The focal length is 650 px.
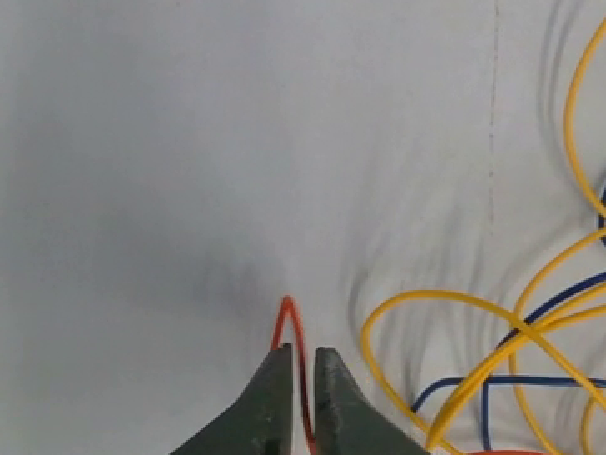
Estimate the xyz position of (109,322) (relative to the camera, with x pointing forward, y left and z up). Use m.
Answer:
(0.153, 0.046, -0.023)

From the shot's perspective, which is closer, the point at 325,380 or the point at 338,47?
the point at 325,380

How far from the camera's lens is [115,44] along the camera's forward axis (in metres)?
0.15

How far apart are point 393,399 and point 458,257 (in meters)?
0.04

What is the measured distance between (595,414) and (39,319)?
155mm

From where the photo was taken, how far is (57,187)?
0.487 ft

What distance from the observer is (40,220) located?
14.8 cm

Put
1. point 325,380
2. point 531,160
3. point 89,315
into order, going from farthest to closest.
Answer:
point 531,160 → point 89,315 → point 325,380

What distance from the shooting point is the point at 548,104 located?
0.17 m

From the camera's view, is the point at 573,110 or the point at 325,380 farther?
the point at 573,110

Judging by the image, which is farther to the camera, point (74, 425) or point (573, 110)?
point (573, 110)

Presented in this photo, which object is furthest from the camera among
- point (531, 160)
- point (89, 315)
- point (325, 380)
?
point (531, 160)

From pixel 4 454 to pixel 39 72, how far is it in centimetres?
8.9

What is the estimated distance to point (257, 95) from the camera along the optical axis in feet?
0.51

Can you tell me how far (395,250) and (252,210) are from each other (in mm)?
38

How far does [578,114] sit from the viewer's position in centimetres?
17.5

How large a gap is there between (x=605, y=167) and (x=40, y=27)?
0.15m

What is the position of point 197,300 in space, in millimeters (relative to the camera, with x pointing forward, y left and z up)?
(157, 26, -18)

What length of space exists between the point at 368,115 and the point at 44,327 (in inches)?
3.64

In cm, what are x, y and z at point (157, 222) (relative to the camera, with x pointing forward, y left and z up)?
(15.4, 3.4, 0.1)

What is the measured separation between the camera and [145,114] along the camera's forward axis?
0.15 m

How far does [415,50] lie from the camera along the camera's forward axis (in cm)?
16.4

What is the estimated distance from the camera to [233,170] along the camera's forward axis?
15.7cm
